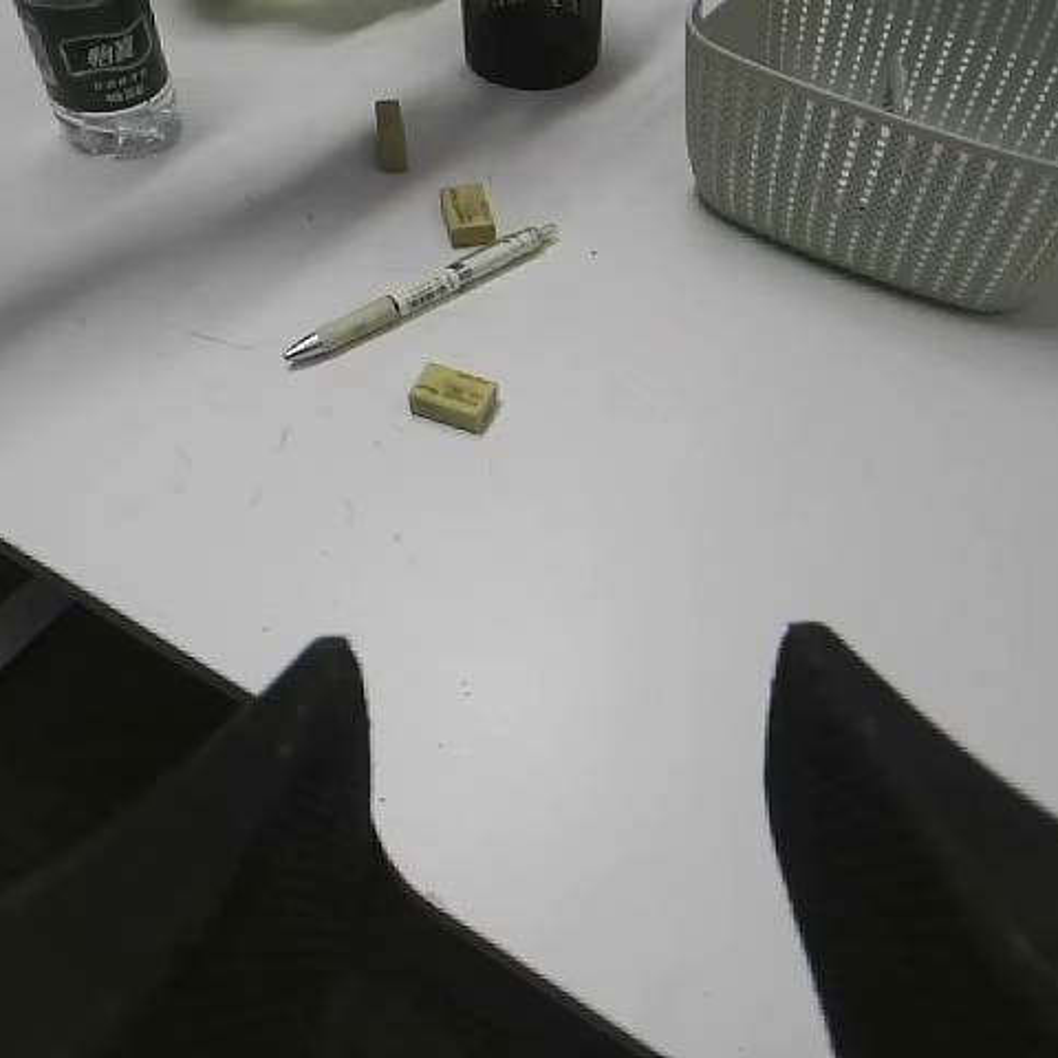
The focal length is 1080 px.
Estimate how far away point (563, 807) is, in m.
0.346
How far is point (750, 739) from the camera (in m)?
0.362
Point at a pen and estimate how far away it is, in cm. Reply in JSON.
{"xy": [422, 294], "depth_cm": 48.1}
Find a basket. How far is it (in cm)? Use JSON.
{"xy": [933, 144], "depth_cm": 43.6}
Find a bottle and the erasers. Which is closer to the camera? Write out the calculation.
Bottle: at (98, 67), depth ≈ 50.4 cm
Erasers: at (452, 397), depth ≈ 43.9 cm
Depths: 43.9 < 50.4
Answer: erasers
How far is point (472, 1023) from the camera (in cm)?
98.2
